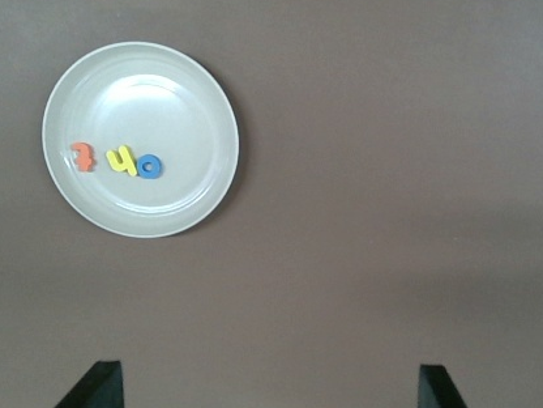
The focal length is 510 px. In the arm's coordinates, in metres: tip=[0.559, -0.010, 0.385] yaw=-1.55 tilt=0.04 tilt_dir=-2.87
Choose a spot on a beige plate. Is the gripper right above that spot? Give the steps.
Beige plate: at (150, 86)
Spot straight below the gripper: (292, 192)
Error right in the picture: about -0.144 m
Error up in the picture: about 0.114 m
Picture right, in the arm's axes = (cos(yaw), sin(yaw)) = (cos(-1.55), sin(-1.55)) = (0.021, -1.000)
Picture up, in the arm's axes = (-sin(yaw), cos(yaw)) = (1.000, 0.021)
Move = error right * picture right + error up * picture up = -0.144 * (0.021, -1.000) + 0.114 * (1.000, 0.021) = (0.111, 0.146) m
New position = tip + move = (0.559, -0.010) + (0.111, 0.146) = (0.670, 0.136) m
Distance to move = sqrt(0.111^2 + 0.146^2) = 0.183 m
Lined up (within 0.02 m)? 0.183 >= 0.02, so no
